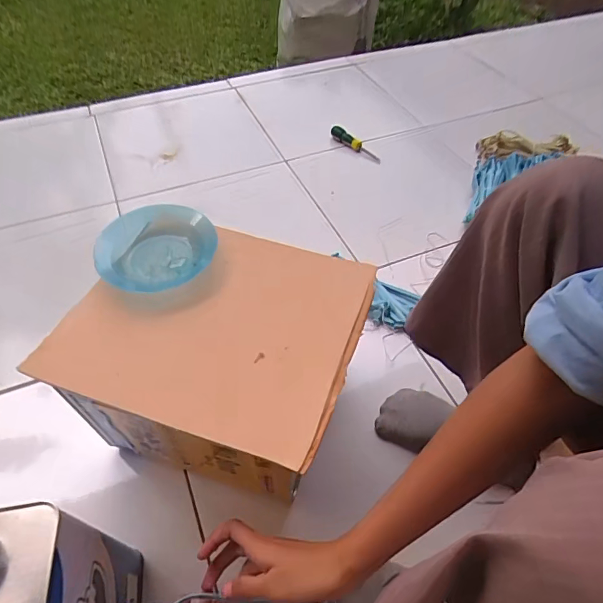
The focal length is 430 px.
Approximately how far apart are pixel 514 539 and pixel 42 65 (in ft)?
6.997

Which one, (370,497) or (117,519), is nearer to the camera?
(117,519)

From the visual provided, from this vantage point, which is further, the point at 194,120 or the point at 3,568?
the point at 194,120

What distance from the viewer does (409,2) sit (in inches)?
75.53

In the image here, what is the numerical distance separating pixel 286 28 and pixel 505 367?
141.4 cm

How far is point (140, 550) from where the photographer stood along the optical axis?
50.7cm

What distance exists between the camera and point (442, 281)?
0.479 meters

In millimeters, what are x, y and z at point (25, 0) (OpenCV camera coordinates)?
(-1294, -1409, 2010)

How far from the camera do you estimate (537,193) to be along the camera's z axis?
35.2cm

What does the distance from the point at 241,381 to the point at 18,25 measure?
2.259m

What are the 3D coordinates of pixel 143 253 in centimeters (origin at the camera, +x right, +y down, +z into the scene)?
(-17.5, -5.3, 47.4)

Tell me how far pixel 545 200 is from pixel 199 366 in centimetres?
35.3

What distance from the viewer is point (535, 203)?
1.154ft

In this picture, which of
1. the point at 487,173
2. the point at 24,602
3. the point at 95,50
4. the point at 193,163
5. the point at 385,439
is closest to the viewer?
the point at 24,602

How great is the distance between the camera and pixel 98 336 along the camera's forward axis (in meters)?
0.416

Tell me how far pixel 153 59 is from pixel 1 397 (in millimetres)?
1655

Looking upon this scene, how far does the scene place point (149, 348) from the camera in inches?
17.03

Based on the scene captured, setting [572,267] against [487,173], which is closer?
[572,267]

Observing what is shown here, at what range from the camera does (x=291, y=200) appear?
42.34 inches

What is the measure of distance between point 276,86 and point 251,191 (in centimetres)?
38.2

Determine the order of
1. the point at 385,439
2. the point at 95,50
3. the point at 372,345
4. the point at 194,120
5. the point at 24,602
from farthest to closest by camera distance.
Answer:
1. the point at 95,50
2. the point at 194,120
3. the point at 372,345
4. the point at 385,439
5. the point at 24,602

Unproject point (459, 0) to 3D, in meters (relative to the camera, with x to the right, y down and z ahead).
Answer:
(0.693, -1.319, 1.892)

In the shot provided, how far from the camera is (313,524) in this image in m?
0.594
